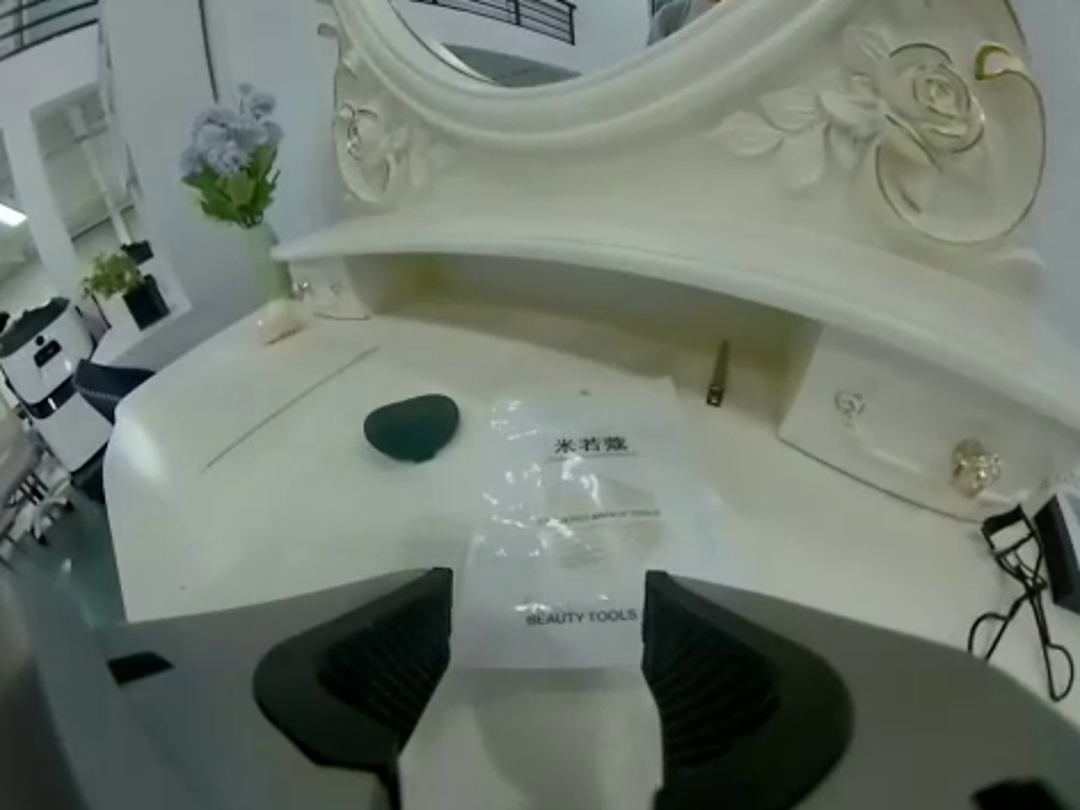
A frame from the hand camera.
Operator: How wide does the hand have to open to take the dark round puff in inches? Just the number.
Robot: 2.1
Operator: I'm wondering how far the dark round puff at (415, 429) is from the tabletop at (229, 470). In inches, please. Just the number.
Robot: 5.7
